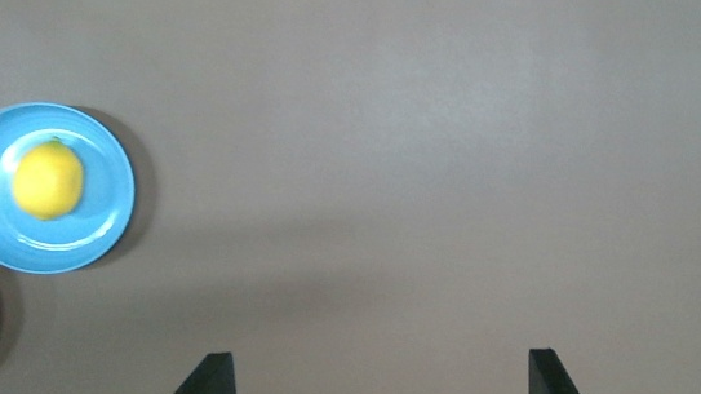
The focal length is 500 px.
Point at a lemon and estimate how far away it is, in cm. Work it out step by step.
Location: (47, 185)
Edge pixels: (32, 215), (67, 146)
Span in pixels = sqrt((67 - 32)^2 + (215 - 146)^2) = 77 px
Physical span ≈ 8.3 cm
Distance from the camera = focal length * physical span / span in pixels = 500 * 8.3 / 77 = 53.9 cm
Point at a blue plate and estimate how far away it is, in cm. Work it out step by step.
Location: (41, 247)
Edge pixels: (67, 106), (67, 270)
Span in pixels = 270 - 106 = 164 px
Physical span ≈ 19.3 cm
Distance from the camera = focal length * physical span / span in pixels = 500 * 19.3 / 164 = 58.8 cm
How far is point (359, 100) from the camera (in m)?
0.624
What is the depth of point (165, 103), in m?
0.604
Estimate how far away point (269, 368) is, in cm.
63.3
